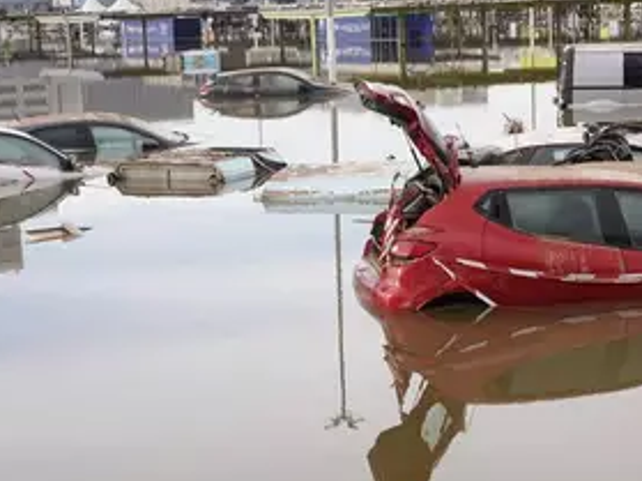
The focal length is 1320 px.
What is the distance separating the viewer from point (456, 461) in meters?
7.77

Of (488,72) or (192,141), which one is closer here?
(192,141)

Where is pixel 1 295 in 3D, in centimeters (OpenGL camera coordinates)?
(-302, -52, -1286)

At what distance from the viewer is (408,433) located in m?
8.32

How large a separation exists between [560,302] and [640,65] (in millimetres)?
17196

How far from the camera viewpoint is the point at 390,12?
50.2 m

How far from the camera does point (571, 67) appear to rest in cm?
2710

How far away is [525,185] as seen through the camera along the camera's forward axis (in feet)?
34.6

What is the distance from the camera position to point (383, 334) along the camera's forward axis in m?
10.6

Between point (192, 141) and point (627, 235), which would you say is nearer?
point (627, 235)

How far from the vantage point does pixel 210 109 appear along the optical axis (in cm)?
3457

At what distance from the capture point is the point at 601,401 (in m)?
8.71

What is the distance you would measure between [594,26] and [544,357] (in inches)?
2704

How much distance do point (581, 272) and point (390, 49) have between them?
147 ft

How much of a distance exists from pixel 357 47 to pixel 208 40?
25.6 m

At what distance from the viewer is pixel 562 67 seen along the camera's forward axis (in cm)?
2752

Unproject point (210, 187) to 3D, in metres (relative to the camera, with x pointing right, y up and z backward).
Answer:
(-1.56, 0.76, -19.04)

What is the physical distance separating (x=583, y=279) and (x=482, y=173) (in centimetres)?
120

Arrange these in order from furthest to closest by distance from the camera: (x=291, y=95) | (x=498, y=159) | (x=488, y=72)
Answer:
(x=488, y=72), (x=291, y=95), (x=498, y=159)

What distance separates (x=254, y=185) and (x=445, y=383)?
10509 millimetres

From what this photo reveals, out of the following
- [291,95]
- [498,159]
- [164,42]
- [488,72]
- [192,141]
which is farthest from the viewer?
[164,42]

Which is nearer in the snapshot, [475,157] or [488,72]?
[475,157]

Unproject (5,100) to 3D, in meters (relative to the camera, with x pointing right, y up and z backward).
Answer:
(-9.94, 4.45, -42.70)
